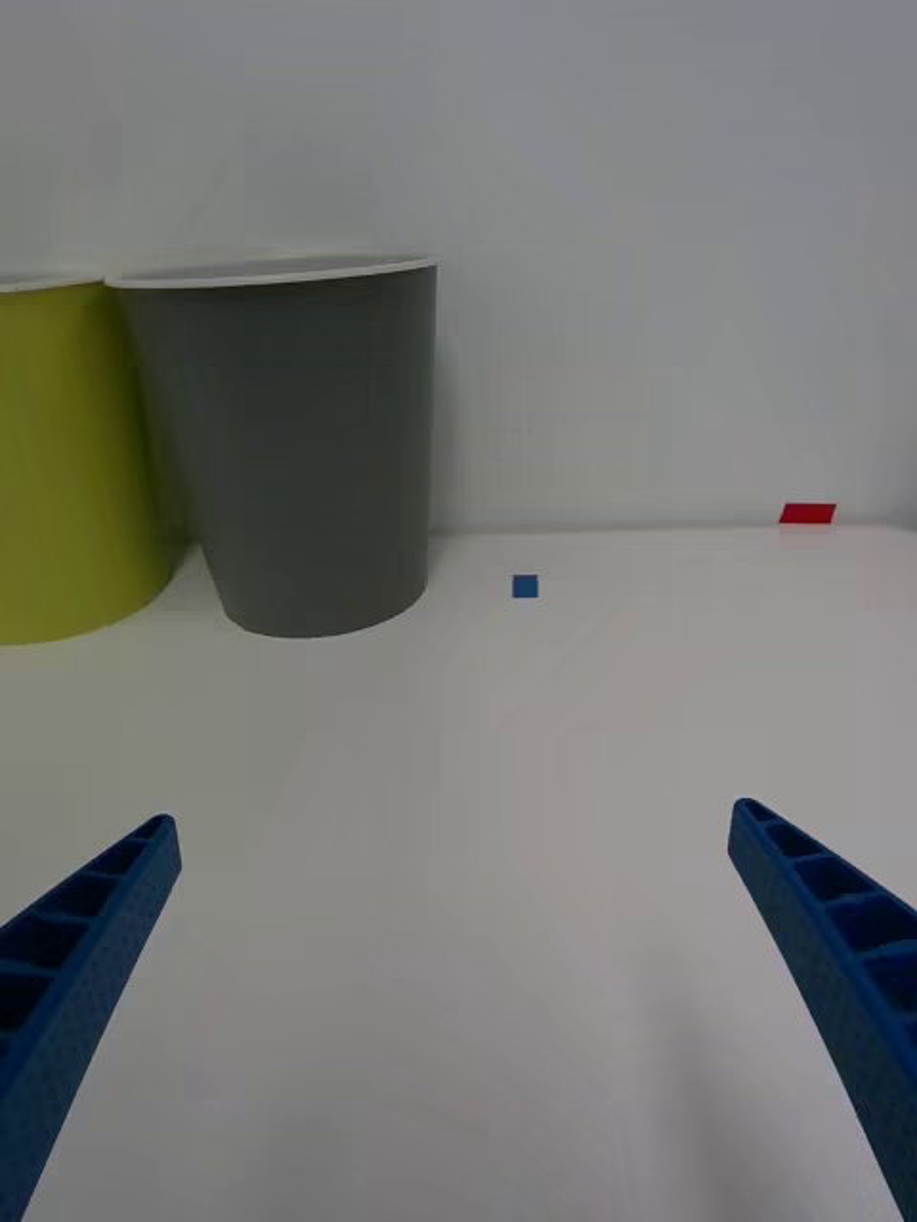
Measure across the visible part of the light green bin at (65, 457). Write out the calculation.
Physical span ~ 24.6 cm
Opposite edges: (88, 285), (88, 631)
Span in pixels = 631 - 285 = 346 px
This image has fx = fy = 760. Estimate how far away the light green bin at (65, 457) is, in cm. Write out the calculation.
Depth = focal length * physical span / span in pixels = 760 * 24.6 / 346 = 54.0 cm
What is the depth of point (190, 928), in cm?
32.4
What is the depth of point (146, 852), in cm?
14.8
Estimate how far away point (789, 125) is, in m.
0.492
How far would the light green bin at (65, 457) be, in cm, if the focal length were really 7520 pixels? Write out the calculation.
Depth = focal length * physical span / span in pixels = 7520 * 24.6 / 346 = 534.7 cm
